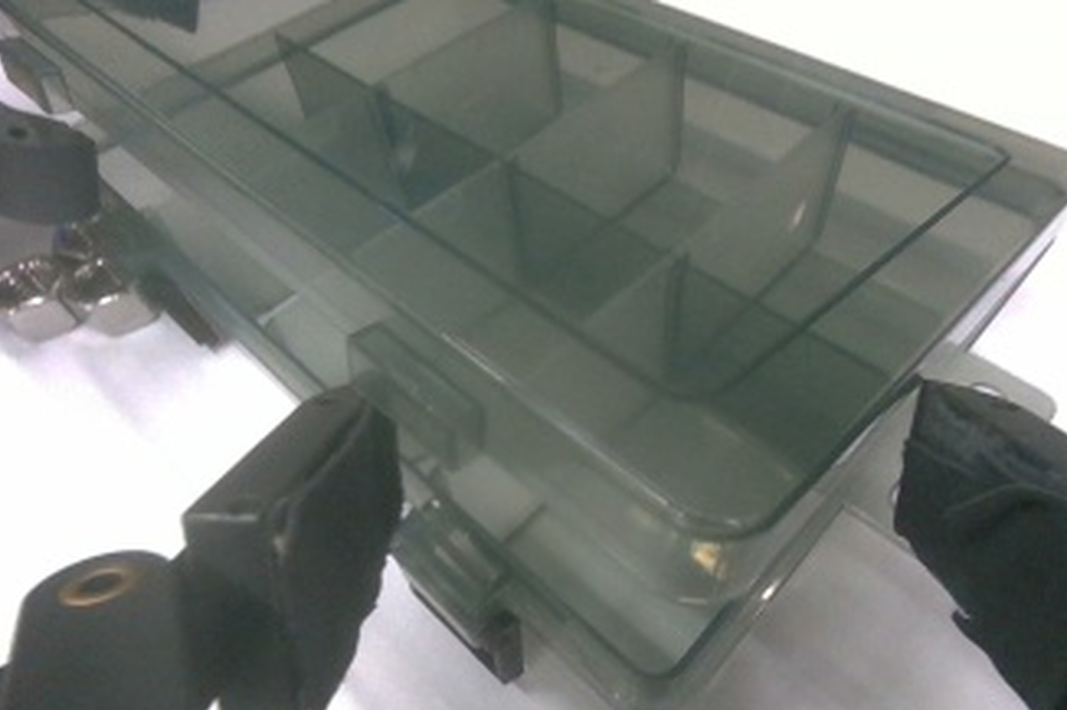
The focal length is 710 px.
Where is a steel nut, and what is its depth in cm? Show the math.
Position in the image: (21, 289)
Edges: (19, 264), (41, 340)
Size in pixels = √((41 − 19)² + (340 − 264)²) = 79 px
Physical size ≈ 2.2 cm
Distance from the camera = focal length × physical size ÷ size in pixels = 710 × 2.2 ÷ 79 = 19.8 cm
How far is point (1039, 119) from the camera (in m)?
0.22
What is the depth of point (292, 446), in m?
0.07
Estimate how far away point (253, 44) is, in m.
0.20
